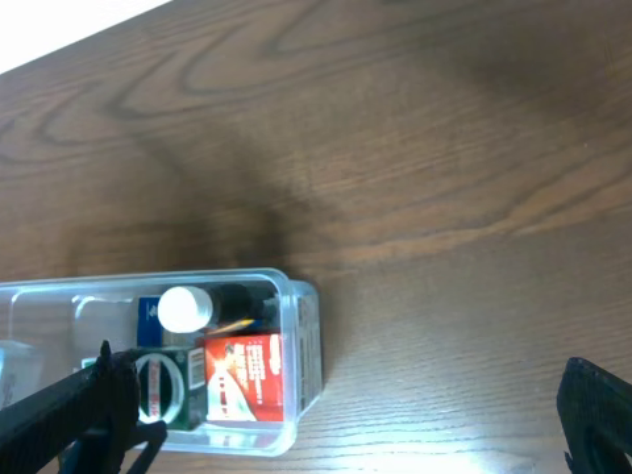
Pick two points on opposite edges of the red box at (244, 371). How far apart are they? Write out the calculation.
Actual size ~ 6.6 cm
Edge pixels: (244, 336), (244, 420)
Size in pixels = 420 - 336 = 84 px
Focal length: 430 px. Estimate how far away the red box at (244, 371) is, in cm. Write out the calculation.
Distance = focal length * actual size / size in pixels = 430 * 6.6 / 84 = 33.8 cm
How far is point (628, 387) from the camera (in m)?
0.077
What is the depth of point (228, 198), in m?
0.436
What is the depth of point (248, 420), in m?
0.335
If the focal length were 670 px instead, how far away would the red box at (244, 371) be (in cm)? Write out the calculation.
Distance = focal length * actual size / size in pixels = 670 * 6.6 / 84 = 52.6 cm
